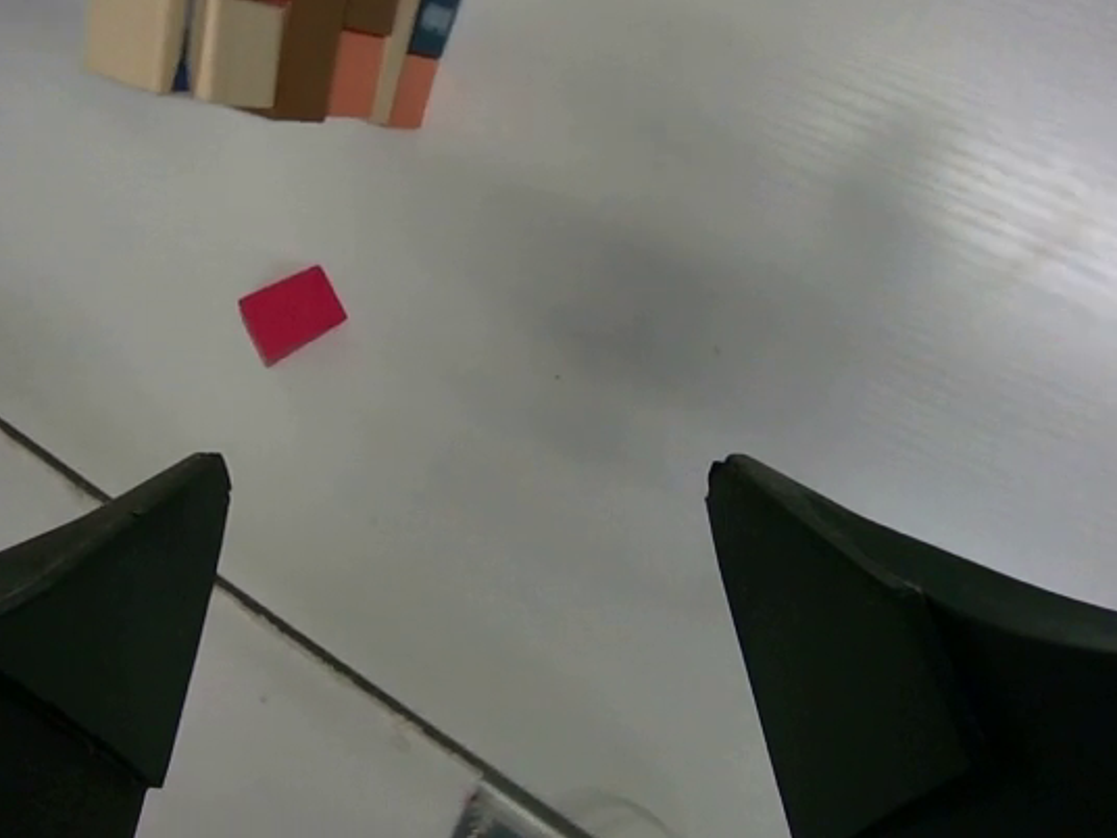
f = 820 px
Question: If they were exactly equal in size, which would fill less of the frame: the pale wood block at column 242, row 30 or the red block at column 296, row 309?
Answer: the red block

Question: Would the pale wood block at column 242, row 30 need a longer hook than the red block at column 296, row 309 to pull it in to the camera?
Answer: no

Question: Of the right or left border of the picture, which does the pale wood block at column 242, row 30 sit nearer to?
Answer: left

Question: If this picture were projected onto a translucent screen, which side would the pale wood block at column 242, row 30 be on for someone watching from behind it: left or right?
Answer: right

